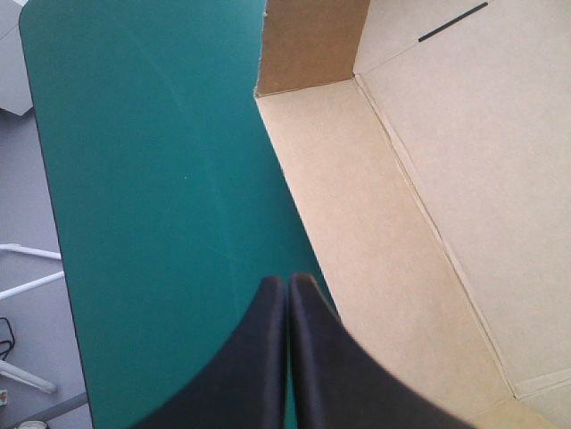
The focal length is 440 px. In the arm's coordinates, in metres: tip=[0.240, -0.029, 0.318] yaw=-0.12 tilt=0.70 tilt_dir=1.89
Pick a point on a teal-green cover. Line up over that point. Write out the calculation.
Teal-green cover: pixel (175, 212)
Where the gripper would land: (388, 306)
Gap right in the picture ≈ -0.210 m
Gap up in the picture ≈ 0.099 m
Picture right, in the arm's axes = (cos(yaw), sin(yaw)) = (cos(-0.12), sin(-0.12)) = (0.993, -0.120)
Picture up, in the arm's axes = (-sin(yaw), cos(yaw)) = (0.120, 0.993)
Move = gap right × picture right + gap up × picture up = -0.210 × (0.993, -0.120) + 0.099 × (0.120, 0.993) = (-0.197, 0.124) m
New position = tip + move = (0.240, -0.029) + (-0.197, 0.124) = (0.043, 0.095) m
Distance to move = √((-0.197)² + 0.124²) = 0.233 m
Lined up before moving (within 0.02 m)? 0.233 ≥ 0.02, so no
